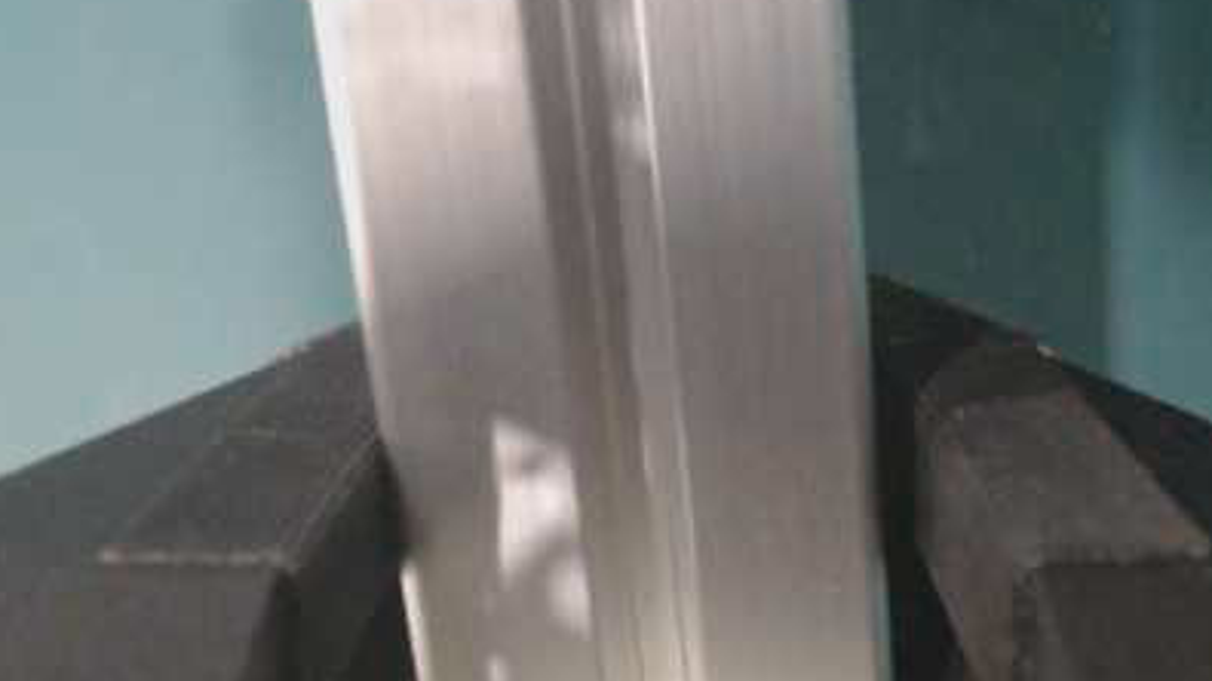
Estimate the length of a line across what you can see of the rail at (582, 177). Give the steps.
Physical span ~ 3.0 cm
Endpoints: (342, 195), (853, 157)
Span in pixels = sqrt((853 - 342)**2 + (195 - 157)**2) = 512 px
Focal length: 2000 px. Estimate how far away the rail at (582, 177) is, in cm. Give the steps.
Depth = focal length * physical span / span in pixels = 2000 * 3.0 / 512 = 11.7 cm
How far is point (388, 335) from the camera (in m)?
0.12
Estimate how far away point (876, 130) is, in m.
0.18
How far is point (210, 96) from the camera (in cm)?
18.6
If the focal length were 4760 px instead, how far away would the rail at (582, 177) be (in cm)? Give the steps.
Depth = focal length * physical span / span in pixels = 4760 * 3.0 / 512 = 27.9 cm
